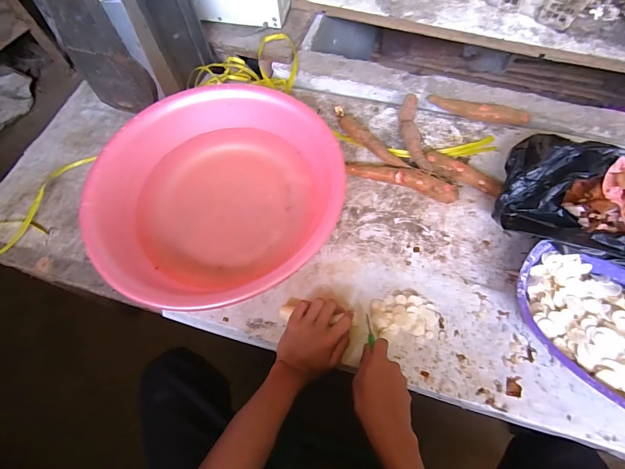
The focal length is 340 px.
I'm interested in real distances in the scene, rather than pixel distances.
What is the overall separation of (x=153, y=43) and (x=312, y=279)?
53.9 centimetres

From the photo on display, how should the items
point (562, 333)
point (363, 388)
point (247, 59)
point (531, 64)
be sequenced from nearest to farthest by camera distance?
point (363, 388) → point (562, 333) → point (247, 59) → point (531, 64)

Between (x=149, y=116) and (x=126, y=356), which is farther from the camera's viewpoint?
(x=126, y=356)

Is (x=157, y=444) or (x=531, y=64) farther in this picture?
(x=531, y=64)

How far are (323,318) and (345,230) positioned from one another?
0.18 m

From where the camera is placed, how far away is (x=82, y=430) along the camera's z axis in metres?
1.03

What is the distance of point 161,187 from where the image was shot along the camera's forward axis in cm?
64.7

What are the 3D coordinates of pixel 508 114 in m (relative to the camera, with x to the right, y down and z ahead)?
(0.397, -0.243, 0.691)

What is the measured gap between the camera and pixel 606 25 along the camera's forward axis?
76.3 cm

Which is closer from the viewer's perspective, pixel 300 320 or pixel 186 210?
pixel 300 320

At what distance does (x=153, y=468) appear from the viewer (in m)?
0.54

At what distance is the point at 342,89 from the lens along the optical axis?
791 millimetres

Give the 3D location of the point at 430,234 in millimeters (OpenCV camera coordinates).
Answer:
(214, 0, 618)

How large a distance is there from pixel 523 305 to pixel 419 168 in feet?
0.96

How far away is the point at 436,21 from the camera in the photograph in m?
0.79

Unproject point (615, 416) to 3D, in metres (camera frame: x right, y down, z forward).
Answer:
(0.429, 0.258, 0.483)

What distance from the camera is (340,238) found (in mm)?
623

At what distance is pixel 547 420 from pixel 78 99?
1131mm

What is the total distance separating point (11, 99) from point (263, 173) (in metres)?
1.74

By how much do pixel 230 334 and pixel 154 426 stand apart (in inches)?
7.62

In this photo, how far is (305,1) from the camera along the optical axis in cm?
83.1

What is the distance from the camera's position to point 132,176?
0.63 metres

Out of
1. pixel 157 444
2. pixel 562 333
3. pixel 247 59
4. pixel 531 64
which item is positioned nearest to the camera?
pixel 562 333
